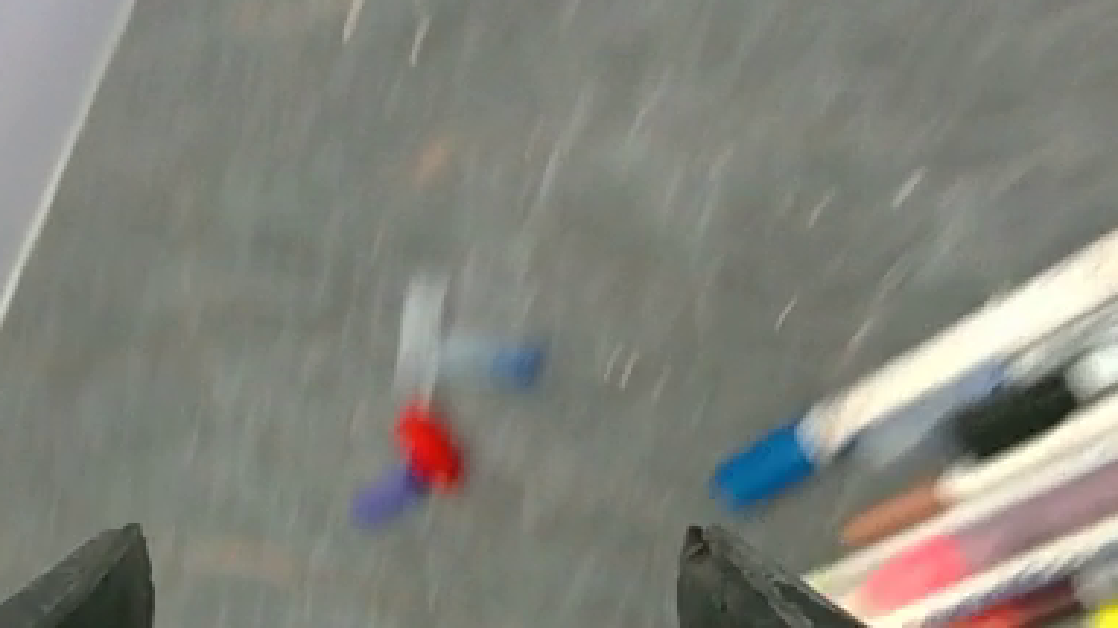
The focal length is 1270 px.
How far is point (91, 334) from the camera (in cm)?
62.9
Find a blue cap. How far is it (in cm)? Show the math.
Position in the image: (766, 465)
Edge pixels: (715, 492), (804, 448)
Apparent size = sqrt((804 - 715)^2 + (492 - 448)^2) = 99 px
Actual size ≈ 2.8 cm
Depth = focal length * actual size / apparent size = 1270 * 2.8 / 99 = 35.9 cm
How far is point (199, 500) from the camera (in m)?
0.542
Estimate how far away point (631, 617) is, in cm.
38.7
